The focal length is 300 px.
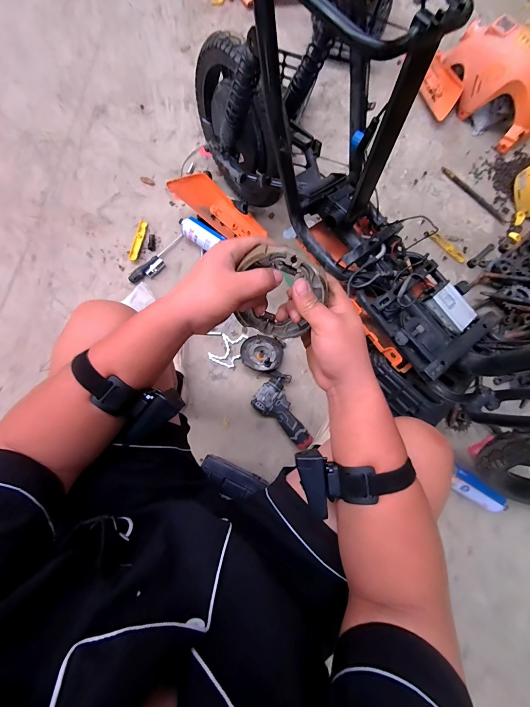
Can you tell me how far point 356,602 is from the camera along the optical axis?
1.002ft

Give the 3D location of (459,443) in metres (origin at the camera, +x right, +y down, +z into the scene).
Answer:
(0.621, 0.288, 0.945)

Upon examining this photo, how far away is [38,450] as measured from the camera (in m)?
0.311

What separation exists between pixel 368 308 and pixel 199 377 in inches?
21.20

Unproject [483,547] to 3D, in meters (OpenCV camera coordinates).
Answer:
(0.669, 0.594, 0.908)

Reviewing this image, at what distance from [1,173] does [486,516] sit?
2.026m

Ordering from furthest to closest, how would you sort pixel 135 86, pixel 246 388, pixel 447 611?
1. pixel 135 86
2. pixel 246 388
3. pixel 447 611

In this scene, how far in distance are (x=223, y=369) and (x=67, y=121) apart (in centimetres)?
119.1

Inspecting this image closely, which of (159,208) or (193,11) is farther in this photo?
(193,11)

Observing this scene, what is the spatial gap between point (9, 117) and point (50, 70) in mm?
243

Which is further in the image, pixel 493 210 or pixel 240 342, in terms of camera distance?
pixel 493 210

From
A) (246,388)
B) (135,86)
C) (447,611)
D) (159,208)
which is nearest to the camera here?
(447,611)

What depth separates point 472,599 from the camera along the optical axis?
2.926 ft

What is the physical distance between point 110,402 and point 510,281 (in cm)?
121.8

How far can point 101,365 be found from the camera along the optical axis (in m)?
0.309

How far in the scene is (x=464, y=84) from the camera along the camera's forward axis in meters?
1.099

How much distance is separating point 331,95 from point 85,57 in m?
1.015

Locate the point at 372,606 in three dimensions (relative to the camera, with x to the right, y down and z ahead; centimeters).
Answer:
(10.4, 24.6, 28.7)

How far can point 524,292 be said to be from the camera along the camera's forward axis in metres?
0.964

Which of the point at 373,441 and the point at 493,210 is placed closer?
the point at 373,441

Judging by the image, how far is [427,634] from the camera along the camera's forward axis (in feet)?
0.863

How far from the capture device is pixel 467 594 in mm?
892

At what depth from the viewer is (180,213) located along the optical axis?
1060 mm
